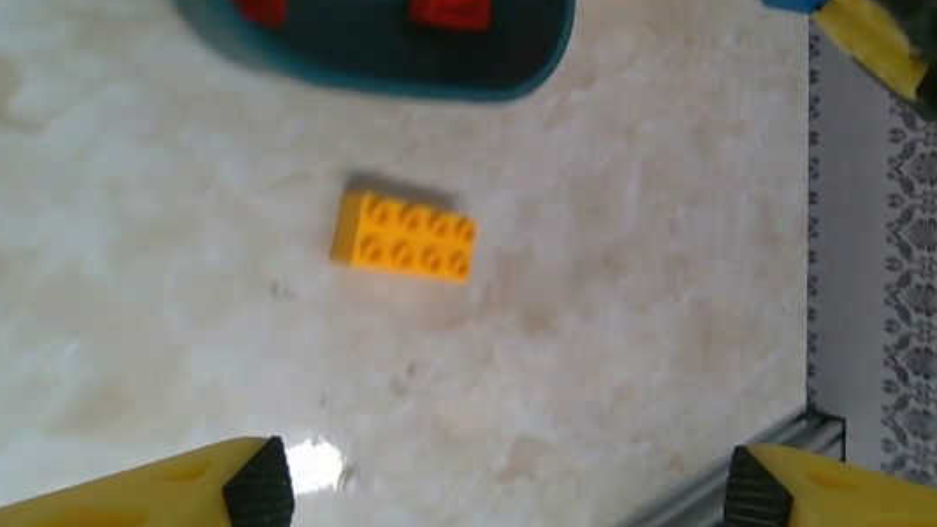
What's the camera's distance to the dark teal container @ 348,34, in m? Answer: That's 0.299 m.
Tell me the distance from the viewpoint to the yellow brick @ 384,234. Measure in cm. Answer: It's roughly 29.9 cm from the lens.
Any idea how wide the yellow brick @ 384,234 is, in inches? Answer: About 1.2 in across.
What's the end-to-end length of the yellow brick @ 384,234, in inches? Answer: Around 2.5 in, longest side.
